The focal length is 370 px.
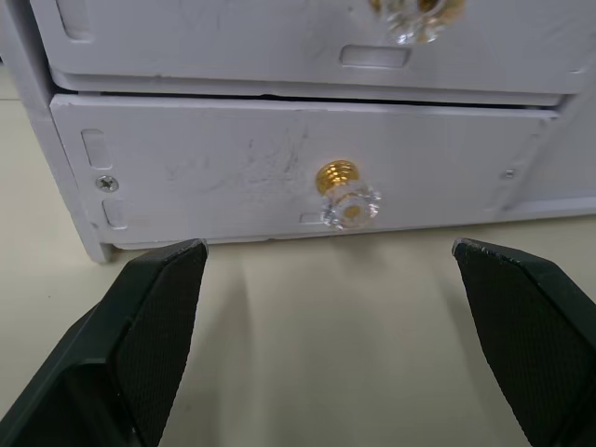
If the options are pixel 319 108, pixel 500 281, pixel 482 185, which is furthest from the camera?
pixel 482 185

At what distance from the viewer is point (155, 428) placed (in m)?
0.067

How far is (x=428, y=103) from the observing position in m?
0.113

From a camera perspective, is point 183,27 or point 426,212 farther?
point 426,212

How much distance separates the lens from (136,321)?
6.1cm

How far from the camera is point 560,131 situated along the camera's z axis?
13.1cm

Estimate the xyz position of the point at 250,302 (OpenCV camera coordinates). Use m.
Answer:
(-0.017, 0.029, 0.131)

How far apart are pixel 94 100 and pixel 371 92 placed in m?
0.074

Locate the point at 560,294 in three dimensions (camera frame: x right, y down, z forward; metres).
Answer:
(0.047, 0.014, 0.066)

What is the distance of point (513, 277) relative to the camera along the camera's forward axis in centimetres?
7.5

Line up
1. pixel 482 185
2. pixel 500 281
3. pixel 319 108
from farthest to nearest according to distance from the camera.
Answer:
pixel 482 185, pixel 319 108, pixel 500 281

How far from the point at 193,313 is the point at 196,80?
0.058 meters

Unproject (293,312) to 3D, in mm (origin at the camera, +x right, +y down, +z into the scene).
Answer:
(-2, 33, 130)

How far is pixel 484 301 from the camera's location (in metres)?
0.086

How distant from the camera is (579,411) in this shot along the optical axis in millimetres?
60

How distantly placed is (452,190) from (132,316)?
0.388ft

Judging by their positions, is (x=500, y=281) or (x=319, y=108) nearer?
(x=500, y=281)

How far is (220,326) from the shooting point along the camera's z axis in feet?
0.405

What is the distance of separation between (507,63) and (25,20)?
12.3cm

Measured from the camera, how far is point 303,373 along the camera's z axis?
115mm

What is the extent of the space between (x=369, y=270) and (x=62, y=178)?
0.360ft

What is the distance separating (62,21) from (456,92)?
0.104m
